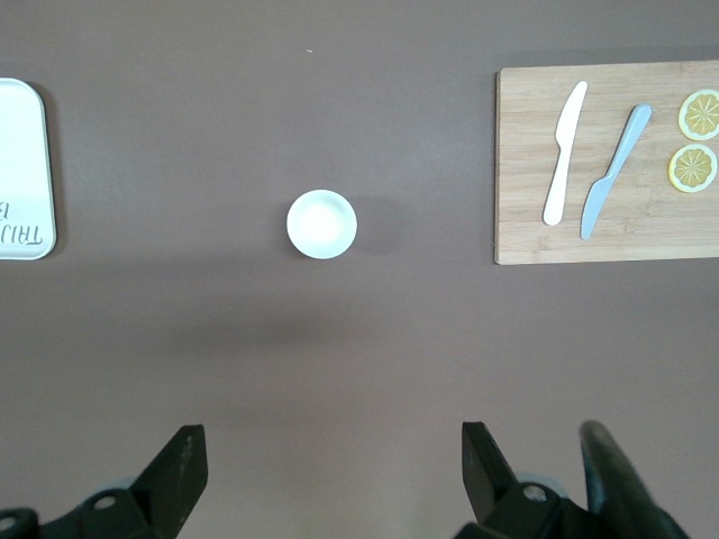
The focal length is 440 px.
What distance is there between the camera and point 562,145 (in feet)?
1.731

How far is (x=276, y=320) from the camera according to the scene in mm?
578

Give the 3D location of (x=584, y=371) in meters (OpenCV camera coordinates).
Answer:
(0.305, 0.137, 0.591)

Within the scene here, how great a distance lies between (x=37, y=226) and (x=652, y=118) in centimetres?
78.3

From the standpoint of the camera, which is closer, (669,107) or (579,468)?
(669,107)

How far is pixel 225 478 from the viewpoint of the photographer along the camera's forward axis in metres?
0.615

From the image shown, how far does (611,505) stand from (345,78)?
52.5 cm

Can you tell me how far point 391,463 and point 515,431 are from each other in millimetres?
179

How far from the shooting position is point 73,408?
23.51 inches

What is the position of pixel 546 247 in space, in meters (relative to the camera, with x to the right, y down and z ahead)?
(0.234, -0.030, 0.550)

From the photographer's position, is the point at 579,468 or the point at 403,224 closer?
the point at 403,224

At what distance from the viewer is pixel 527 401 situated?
59.7 centimetres

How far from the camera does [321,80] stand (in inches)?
20.87

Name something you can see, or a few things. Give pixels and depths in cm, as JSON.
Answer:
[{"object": "tray", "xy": [17, 145], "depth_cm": 53.8}]

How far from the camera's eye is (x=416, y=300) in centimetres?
57.5

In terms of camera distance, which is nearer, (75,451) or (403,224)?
(403,224)

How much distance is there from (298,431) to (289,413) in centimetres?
2.9

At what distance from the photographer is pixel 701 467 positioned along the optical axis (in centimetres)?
61.4
